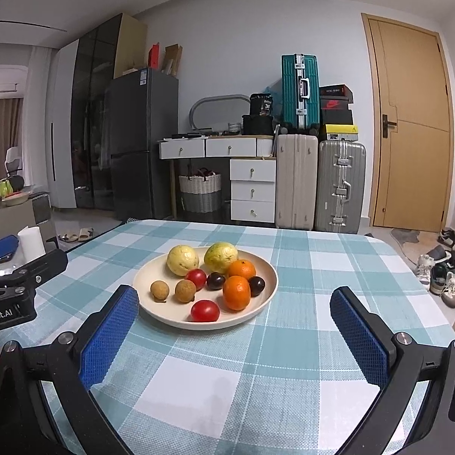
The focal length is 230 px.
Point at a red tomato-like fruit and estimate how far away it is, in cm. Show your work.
Pixel: (205, 310)
Endpoints: (190, 310), (219, 310)
Apparent size = 219 - 190 = 29 px
Real size ≈ 3.2 cm
Distance = focal length · real size / apparent size = 230 · 3.2 / 29 = 25.4 cm
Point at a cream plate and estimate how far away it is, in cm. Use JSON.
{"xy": [146, 276], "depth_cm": 32.2}
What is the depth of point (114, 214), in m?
2.401
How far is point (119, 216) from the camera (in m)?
2.247
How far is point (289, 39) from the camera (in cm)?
169.7
